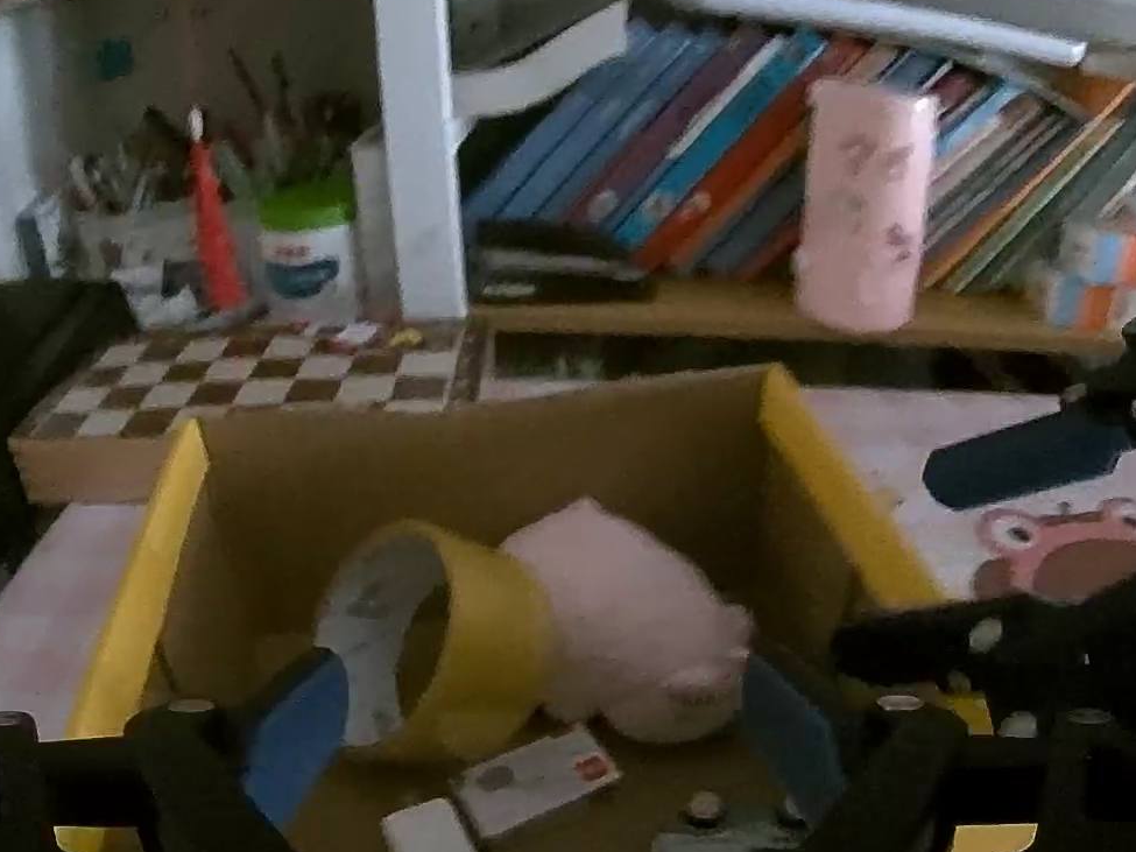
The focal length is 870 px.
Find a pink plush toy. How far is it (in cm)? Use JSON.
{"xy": [627, 627], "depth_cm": 29.8}
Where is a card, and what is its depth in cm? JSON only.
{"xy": [540, 784], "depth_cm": 29.1}
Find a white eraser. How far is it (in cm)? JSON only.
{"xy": [435, 837], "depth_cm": 26.1}
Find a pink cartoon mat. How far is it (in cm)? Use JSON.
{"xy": [1070, 546], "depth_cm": 41.7}
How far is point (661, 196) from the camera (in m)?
0.599
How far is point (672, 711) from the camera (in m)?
0.297
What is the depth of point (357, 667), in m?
0.317
